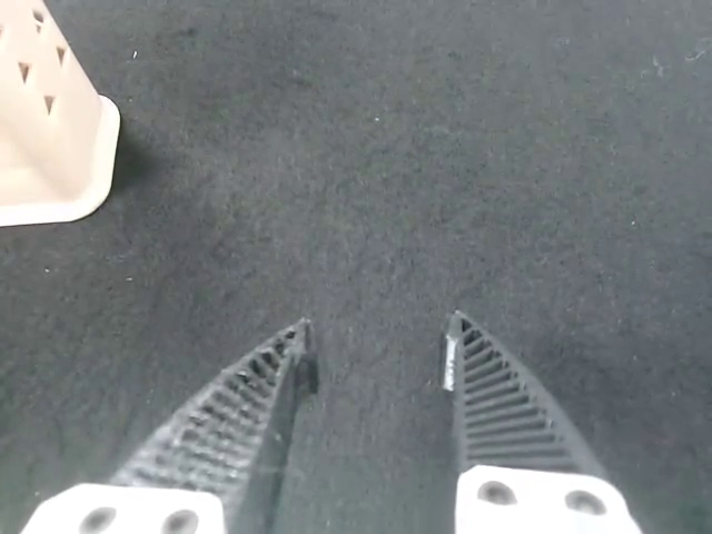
- Guess how far the spot at (309,124) is from the lens. (Unit: centimeters) A rough figure will do. Format: JSON
- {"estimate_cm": 26}
- Which is farther away in this picture, the spot at (304,65) or the spot at (408,514)? Format: JSON
- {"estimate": "spot at (304,65)"}
- Give me the depth of the spot at (124,442). (Unit: centimeters) A rough figure will do. Format: JSON
- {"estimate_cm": 20}
- hey which is further back, the spot at (94,231) or the spot at (614,413)
Format: JSON
- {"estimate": "spot at (94,231)"}
- How far is the spot at (669,475) from me, looking through this camera, in centimeters? A rough figure will do. Format: JSON
- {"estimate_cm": 19}
